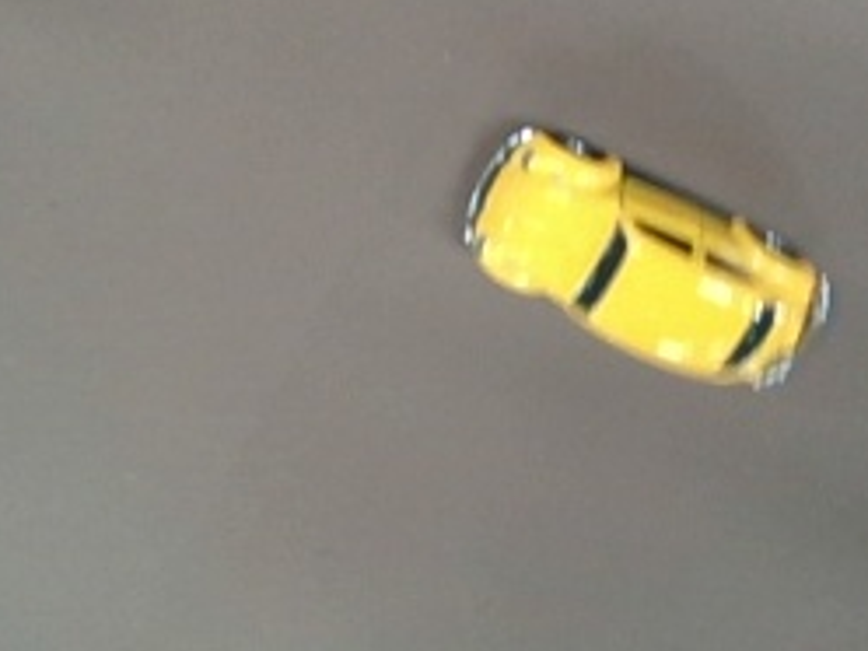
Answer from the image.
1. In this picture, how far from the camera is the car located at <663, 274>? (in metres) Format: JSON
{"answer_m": 0.388}
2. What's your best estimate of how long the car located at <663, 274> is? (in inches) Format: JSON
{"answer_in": 4.4}
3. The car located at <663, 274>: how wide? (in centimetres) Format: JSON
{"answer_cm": 5.0}
